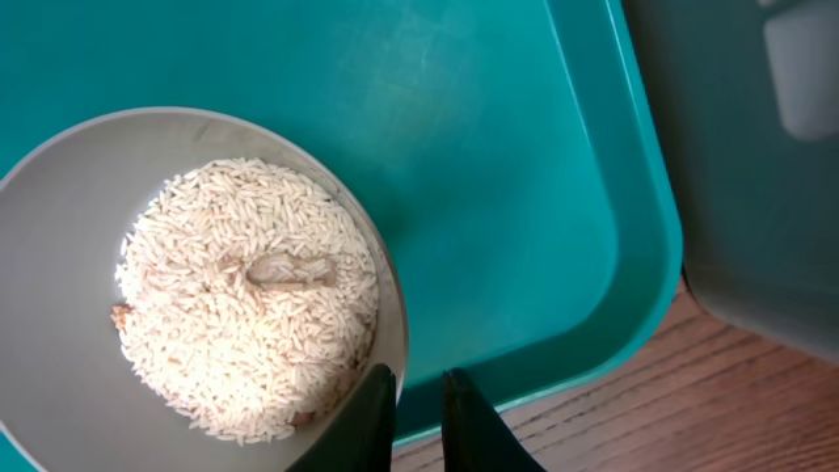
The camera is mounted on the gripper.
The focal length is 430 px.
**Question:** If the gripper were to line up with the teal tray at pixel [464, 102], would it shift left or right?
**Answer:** Right

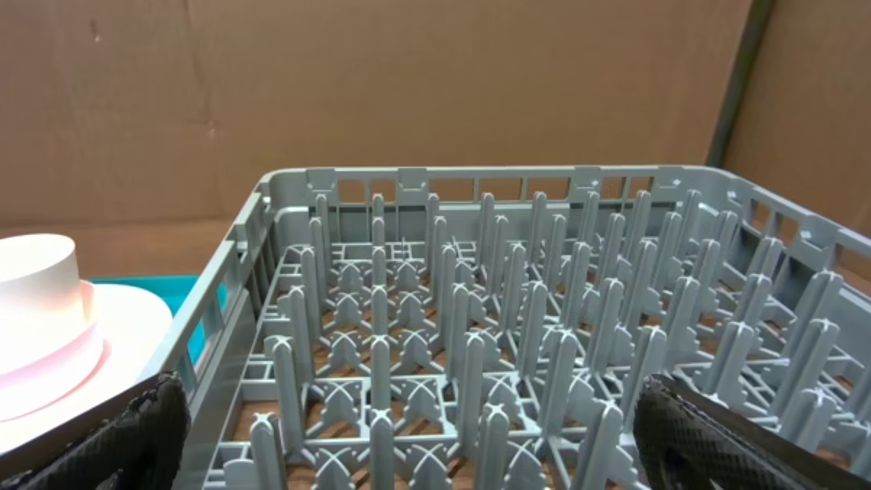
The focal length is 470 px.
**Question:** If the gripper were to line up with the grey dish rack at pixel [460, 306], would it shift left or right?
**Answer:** Right

